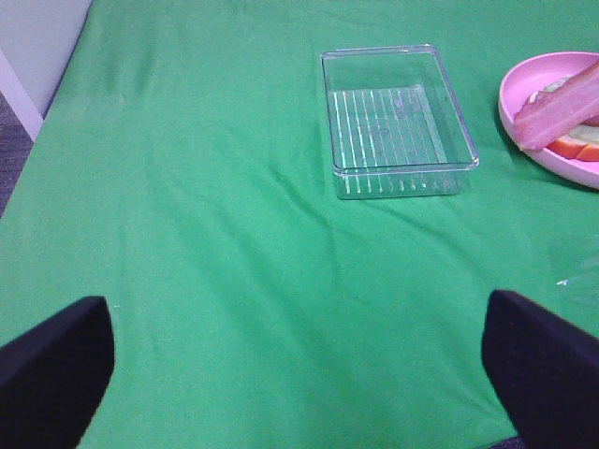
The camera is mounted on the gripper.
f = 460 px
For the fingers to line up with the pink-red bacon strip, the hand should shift 9.7 in right.
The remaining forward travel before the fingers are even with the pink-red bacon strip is 13.7 in.
